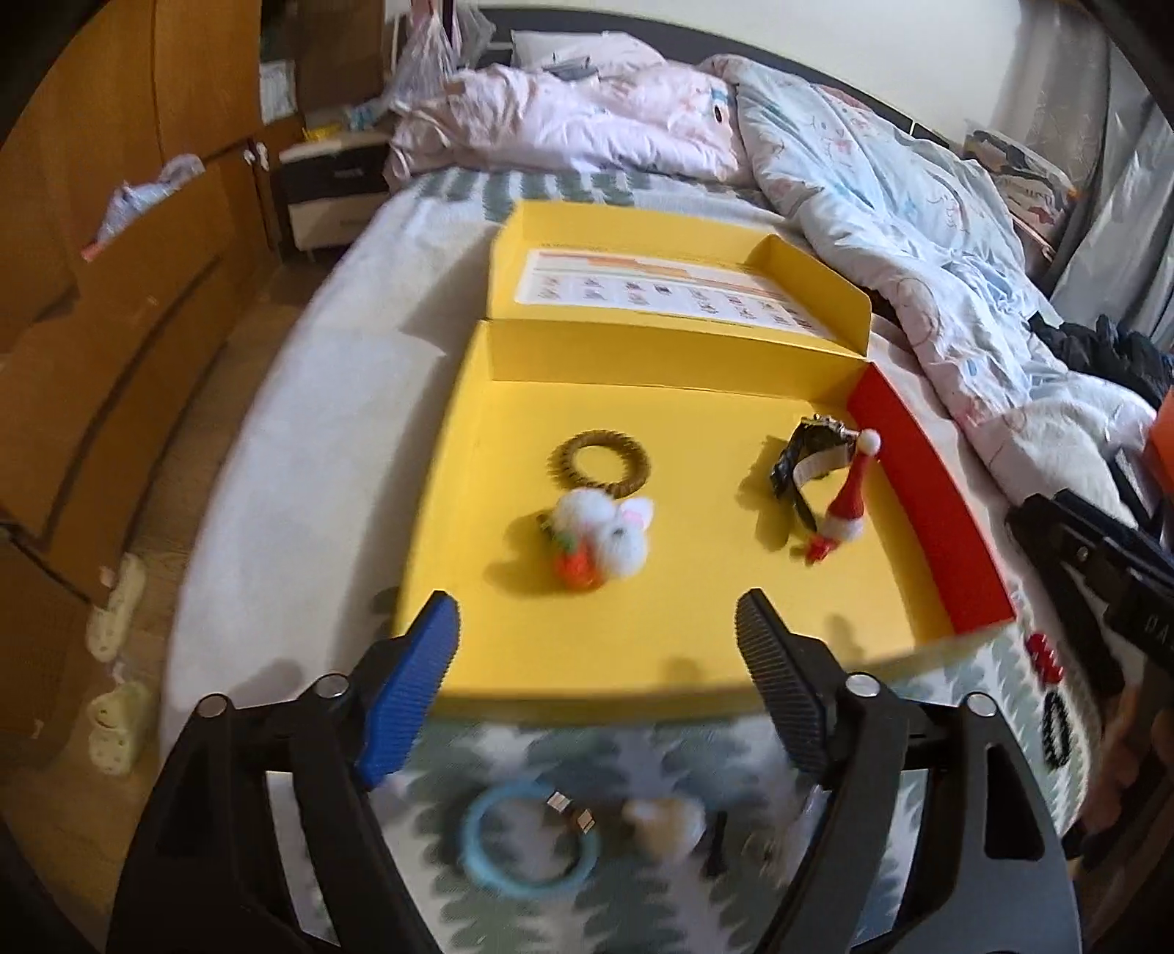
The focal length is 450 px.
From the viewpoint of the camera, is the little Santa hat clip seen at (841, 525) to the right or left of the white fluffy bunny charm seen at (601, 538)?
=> right
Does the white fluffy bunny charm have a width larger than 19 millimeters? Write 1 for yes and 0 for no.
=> 1
